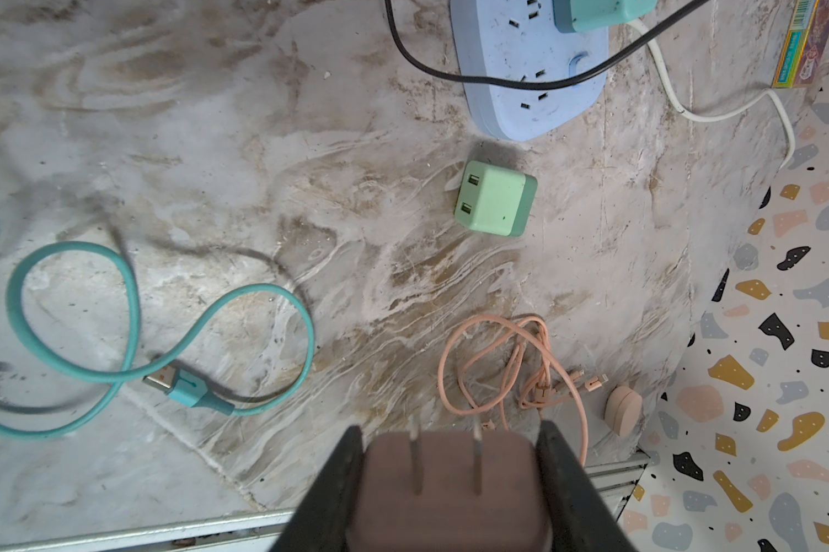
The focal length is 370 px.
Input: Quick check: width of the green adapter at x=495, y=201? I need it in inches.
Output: Approx. 2in
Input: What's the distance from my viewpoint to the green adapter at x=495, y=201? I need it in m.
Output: Approx. 0.24m
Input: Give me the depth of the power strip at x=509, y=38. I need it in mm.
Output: Approx. 199mm
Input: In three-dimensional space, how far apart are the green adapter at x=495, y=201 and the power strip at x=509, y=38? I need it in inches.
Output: Approx. 3in
